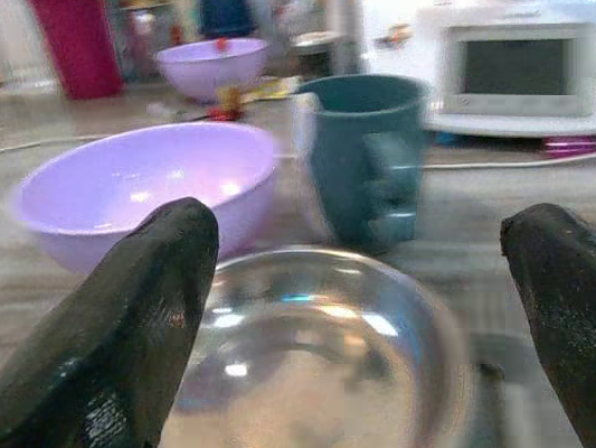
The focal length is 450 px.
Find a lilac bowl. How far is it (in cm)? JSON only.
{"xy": [86, 197], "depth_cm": 27.3}
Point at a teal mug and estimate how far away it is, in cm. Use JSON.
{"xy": [360, 136], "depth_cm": 22.2}
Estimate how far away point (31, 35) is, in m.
0.741
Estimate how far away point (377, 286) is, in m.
0.203
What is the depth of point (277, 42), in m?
0.650
